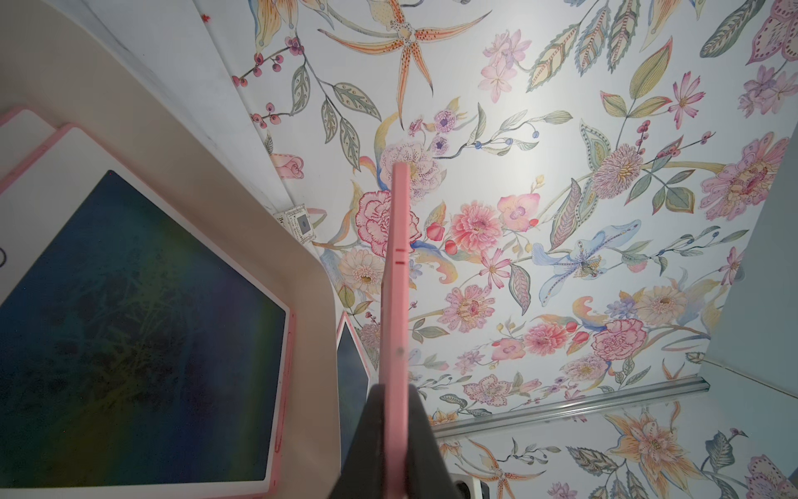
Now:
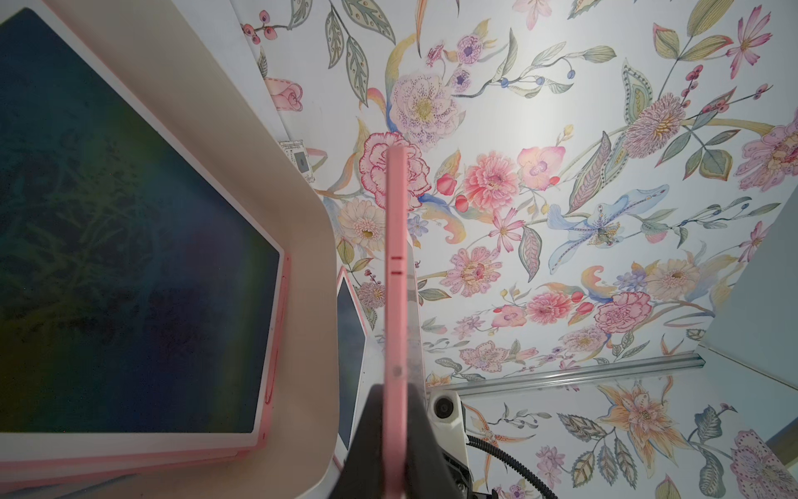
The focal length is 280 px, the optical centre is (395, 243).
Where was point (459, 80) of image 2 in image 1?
[438, 145]
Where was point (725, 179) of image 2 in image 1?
[691, 211]
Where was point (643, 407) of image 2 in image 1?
[652, 436]
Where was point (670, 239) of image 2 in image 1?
[651, 268]
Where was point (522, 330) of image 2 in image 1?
[522, 362]
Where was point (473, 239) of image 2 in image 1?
[465, 278]
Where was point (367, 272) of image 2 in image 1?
[367, 314]
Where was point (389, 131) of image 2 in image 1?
[380, 190]
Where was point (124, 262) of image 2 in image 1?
[167, 344]
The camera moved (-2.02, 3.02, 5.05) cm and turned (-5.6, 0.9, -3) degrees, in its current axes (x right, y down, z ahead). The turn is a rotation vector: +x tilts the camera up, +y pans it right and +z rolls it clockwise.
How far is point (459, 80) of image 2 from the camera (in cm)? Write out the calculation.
Match in image 1: (438, 145)
Lens distortion: small, but non-square pixels can throw off triangulation
Depth ≈ 44.6 cm
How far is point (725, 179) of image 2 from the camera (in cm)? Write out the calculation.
Match in image 1: (691, 211)
Lens distortion: small
Without the rotation = (691, 211) rotated by (5.6, -0.9, 3) degrees = (688, 199)
Shift in x = 688 - 725 = -37 px
Pixels from centre = 688 - 395 = 293 px
Depth = (focal length * move right - pixels from centre * move ahead) / shift = (280 * (-2.02) - 293 * 5.05) / (-37) = (-565.6 - 1479.65) / (-37) = -2045.25 / (-37) = 55.3 cm
